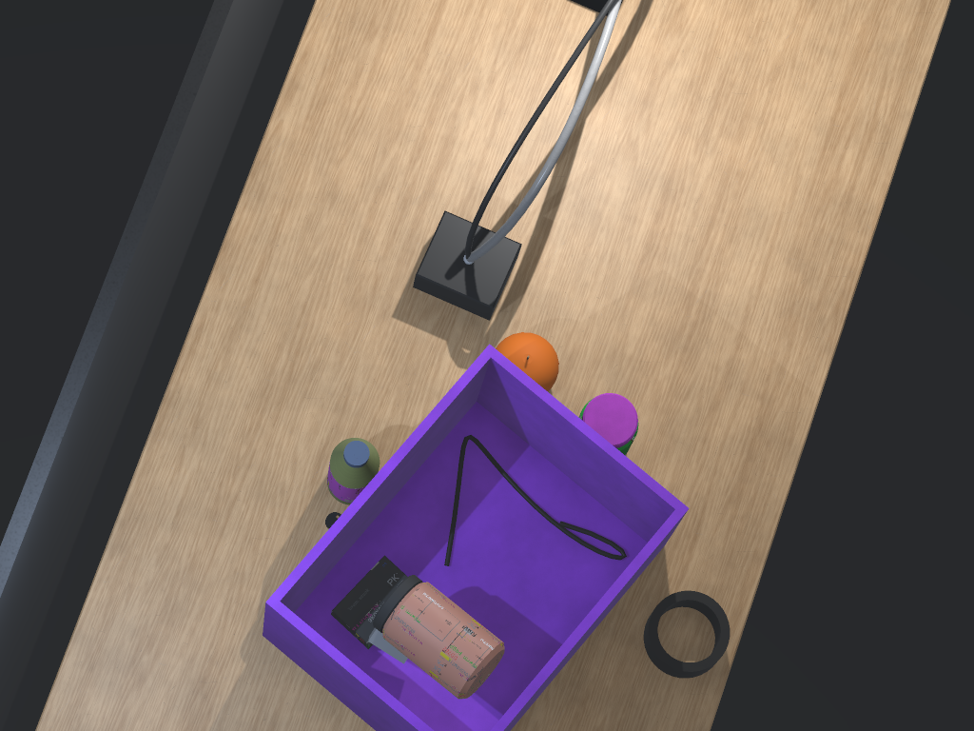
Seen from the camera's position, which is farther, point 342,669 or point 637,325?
point 637,325

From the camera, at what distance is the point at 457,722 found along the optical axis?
13.631 feet

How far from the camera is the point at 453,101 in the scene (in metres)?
4.350

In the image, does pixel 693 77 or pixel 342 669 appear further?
pixel 693 77

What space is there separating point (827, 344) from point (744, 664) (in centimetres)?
84.8

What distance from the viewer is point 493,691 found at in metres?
4.167

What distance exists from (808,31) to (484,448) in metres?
0.688

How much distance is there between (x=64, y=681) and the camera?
13.559 ft

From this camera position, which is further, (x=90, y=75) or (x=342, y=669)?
(x=90, y=75)

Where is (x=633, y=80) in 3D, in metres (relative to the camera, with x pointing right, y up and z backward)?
(0.183, 0.358, -4.375)

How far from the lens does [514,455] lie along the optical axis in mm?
4241

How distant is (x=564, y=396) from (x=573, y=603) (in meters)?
0.258

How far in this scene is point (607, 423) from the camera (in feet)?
13.502

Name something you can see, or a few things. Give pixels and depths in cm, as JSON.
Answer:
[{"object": "bottle", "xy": [352, 468], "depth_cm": 408.7}, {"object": "box", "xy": [368, 600], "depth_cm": 415.4}]

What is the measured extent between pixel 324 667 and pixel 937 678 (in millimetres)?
1315

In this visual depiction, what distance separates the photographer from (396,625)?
4.034 meters

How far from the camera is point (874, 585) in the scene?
5.067 meters

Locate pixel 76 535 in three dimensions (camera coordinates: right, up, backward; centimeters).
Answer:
(-50.1, -20.7, -424.9)
